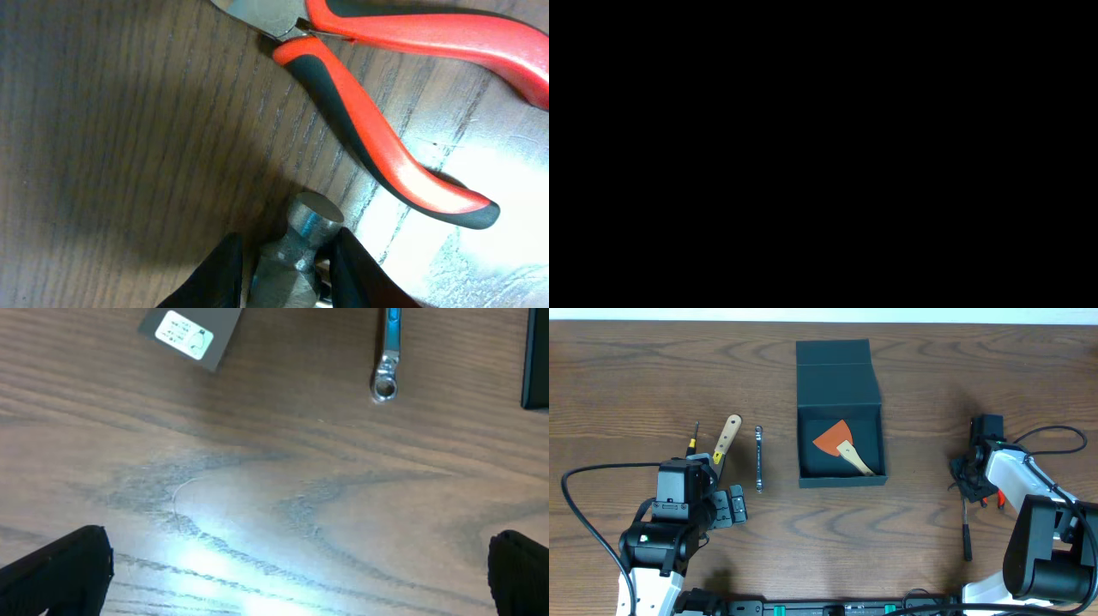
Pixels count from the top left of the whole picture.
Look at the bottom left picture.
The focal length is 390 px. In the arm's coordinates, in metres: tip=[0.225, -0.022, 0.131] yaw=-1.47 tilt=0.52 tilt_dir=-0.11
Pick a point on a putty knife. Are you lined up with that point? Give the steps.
Putty knife: at (209, 311)
Spot straight below the gripper: (271, 481)
Gap right in the image ≈ -0.039 m
Gap up in the image ≈ 0.100 m
Image right, in the arm's axes = (cos(yaw), sin(yaw)) = (cos(-1.47), sin(-1.47)) = (0.101, -0.995)
Image up, in the arm's axes = (-sin(yaw), cos(yaw)) = (0.995, 0.101)
Move = gap right × image right + gap up × image up = -0.039 × (0.101, -0.995) + 0.100 × (0.995, 0.101) = (0.096, 0.049) m
Goal = tip + move = (0.225, -0.022) + (0.096, 0.049) = (0.321, 0.027) m
Length of the move = √(0.096² + 0.049²) = 0.108 m
Lined up (within 0.02 m)? 0.108 ≥ 0.02, so no
